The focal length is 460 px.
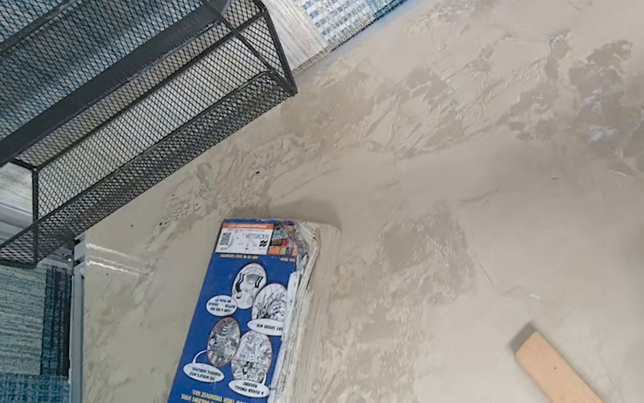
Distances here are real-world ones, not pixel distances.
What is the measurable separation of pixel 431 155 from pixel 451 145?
0.070 feet

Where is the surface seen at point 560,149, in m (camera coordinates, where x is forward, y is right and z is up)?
(0.357, 0.204, 0.041)

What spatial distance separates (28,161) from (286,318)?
1.191 feet

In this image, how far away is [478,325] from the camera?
35.0 centimetres

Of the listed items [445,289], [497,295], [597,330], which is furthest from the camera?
[445,289]

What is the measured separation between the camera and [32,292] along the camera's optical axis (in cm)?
66.2

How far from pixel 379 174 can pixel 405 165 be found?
0.090ft

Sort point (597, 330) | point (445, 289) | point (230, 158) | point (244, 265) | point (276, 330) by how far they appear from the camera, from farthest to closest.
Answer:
point (230, 158) → point (244, 265) → point (276, 330) → point (445, 289) → point (597, 330)

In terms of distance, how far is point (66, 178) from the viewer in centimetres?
59.0

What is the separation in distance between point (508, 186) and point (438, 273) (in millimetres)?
92

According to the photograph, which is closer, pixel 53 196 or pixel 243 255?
pixel 243 255

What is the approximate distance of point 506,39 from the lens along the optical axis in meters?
0.42

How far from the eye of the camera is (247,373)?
412mm

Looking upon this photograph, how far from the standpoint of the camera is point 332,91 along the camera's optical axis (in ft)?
1.70

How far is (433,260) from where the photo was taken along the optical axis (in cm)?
38.7

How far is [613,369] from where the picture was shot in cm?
29.1

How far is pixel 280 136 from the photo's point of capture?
535 millimetres

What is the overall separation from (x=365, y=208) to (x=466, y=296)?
0.419ft

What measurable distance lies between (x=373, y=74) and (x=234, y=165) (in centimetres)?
18.8

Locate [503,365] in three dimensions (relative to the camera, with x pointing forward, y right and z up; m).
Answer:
(0.331, 0.136, -0.114)

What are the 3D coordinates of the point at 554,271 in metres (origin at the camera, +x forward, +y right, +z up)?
(0.331, 0.179, -0.051)

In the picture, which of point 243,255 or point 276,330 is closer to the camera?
point 276,330

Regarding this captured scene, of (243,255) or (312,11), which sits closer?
(243,255)
